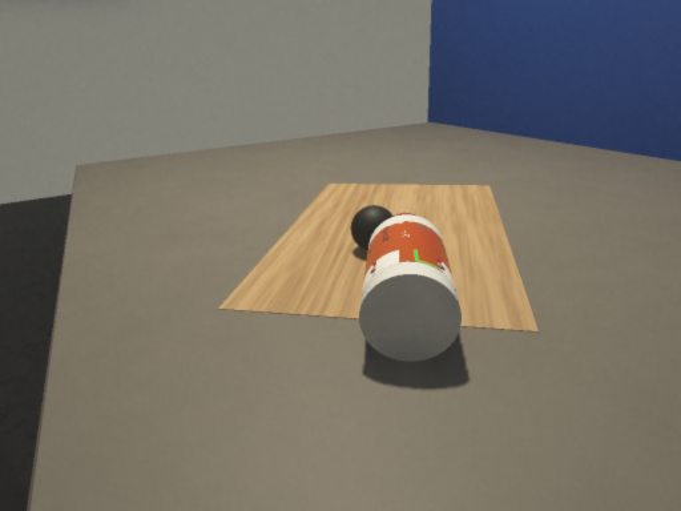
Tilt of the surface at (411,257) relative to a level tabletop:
3°
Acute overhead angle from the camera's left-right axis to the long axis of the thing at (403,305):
84°
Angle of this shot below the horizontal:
23°
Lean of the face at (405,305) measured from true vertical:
0°
